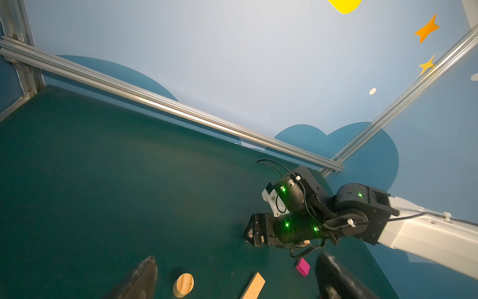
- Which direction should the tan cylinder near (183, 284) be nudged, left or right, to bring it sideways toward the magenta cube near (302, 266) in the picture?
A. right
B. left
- A.
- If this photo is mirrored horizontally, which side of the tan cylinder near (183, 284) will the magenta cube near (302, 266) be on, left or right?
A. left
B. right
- A.
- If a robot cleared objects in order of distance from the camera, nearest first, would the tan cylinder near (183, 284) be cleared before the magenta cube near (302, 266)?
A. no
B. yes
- B.
